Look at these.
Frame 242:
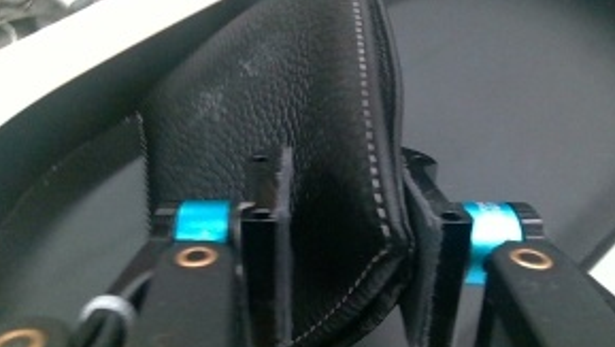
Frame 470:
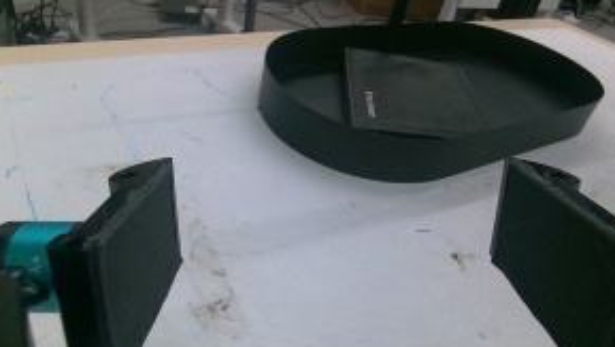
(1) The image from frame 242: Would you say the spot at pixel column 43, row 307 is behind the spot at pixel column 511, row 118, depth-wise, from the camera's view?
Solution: No
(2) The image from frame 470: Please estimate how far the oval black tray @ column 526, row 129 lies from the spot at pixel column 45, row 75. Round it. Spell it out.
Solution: Thirty-one centimetres
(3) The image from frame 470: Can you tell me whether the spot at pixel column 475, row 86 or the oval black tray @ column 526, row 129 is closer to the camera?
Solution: The oval black tray @ column 526, row 129
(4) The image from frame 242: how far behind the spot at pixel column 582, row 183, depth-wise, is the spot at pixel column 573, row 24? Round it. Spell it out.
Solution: Four centimetres
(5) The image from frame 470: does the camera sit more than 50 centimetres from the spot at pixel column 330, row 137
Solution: No
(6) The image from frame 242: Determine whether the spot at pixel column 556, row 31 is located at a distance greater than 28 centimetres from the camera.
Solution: No
